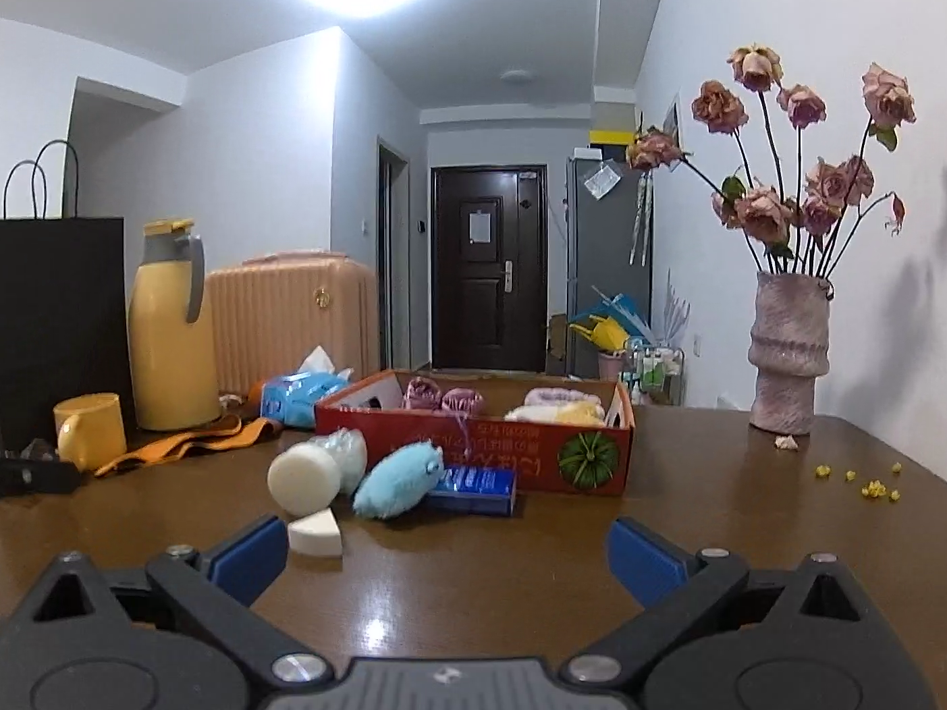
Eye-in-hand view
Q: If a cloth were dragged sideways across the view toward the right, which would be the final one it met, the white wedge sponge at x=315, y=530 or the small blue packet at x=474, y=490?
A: The small blue packet
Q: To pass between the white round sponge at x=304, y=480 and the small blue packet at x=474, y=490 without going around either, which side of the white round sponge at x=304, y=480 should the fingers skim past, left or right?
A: Right
